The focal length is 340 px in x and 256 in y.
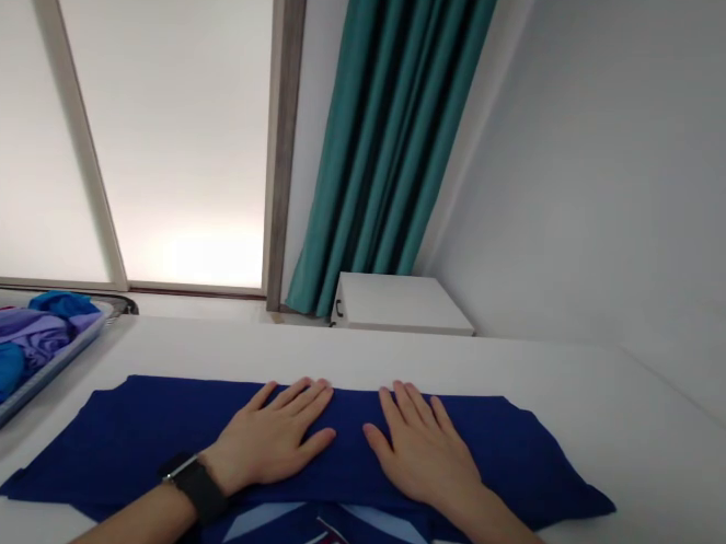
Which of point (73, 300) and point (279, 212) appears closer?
point (73, 300)

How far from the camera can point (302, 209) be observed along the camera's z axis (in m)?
1.361

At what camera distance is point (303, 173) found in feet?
4.168

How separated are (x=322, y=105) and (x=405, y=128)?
30.0cm

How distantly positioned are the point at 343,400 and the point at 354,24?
1252mm

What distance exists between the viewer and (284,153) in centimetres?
126.3

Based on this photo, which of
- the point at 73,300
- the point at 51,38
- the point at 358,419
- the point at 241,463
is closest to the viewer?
the point at 241,463

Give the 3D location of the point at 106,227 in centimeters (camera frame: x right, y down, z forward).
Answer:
(-131.9, -30.5, 158.2)

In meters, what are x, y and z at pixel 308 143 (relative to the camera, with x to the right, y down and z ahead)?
(-0.203, -0.626, 1.198)

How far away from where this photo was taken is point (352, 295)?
1318mm

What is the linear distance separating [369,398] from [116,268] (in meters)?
1.921

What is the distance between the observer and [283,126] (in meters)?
1.202

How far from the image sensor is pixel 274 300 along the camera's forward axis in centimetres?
176.2

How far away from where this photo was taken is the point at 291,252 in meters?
1.522

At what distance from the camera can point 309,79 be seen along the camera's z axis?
3.521 feet

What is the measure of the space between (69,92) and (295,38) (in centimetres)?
90.6

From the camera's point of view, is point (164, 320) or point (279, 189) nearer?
point (164, 320)

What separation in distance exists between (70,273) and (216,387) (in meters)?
2.036

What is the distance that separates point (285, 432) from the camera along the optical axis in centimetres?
38.6

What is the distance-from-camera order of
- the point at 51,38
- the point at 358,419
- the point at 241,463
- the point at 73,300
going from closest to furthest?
the point at 241,463
the point at 358,419
the point at 73,300
the point at 51,38

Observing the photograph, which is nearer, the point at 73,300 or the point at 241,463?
the point at 241,463

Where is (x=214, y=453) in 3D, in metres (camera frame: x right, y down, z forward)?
(-0.141, 0.226, 0.326)

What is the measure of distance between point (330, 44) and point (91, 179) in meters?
1.277
